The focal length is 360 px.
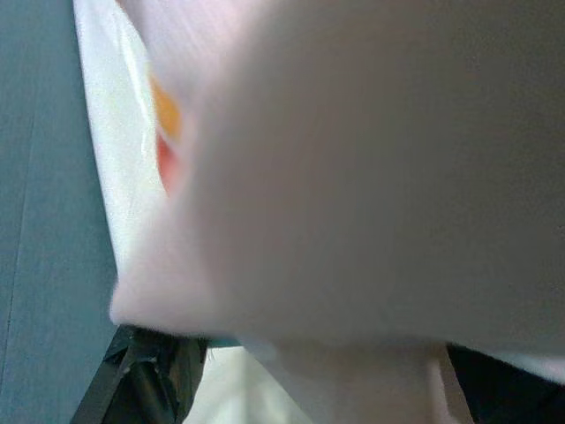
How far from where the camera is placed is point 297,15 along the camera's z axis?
0.062 meters

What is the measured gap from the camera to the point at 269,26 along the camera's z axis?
62 mm

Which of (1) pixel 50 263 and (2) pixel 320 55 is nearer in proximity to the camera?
(2) pixel 320 55

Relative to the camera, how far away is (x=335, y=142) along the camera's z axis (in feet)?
0.212

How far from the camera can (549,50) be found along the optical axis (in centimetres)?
5.6

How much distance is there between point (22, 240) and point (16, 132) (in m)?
0.109

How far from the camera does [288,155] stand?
0.064 meters

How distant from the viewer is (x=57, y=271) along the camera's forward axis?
0.864 feet

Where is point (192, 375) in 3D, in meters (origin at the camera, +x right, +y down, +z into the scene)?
(-0.022, 0.039, 0.084)

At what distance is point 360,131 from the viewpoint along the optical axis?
0.220 feet

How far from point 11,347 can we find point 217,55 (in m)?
0.251

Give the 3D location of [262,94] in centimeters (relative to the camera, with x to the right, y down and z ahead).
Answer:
(-0.4, -2.1, 6.3)

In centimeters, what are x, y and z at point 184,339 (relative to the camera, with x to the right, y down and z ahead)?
(-2.2, 2.8, 7.8)

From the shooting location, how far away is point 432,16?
57mm

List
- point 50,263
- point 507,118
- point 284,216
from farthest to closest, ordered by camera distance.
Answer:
point 50,263 → point 284,216 → point 507,118

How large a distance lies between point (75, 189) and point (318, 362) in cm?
29.9

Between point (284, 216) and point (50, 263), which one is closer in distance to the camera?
point (284, 216)

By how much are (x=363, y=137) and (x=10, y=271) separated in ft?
0.885

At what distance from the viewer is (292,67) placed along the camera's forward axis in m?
0.061

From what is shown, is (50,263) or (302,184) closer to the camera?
(302,184)

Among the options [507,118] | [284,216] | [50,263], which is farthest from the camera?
[50,263]
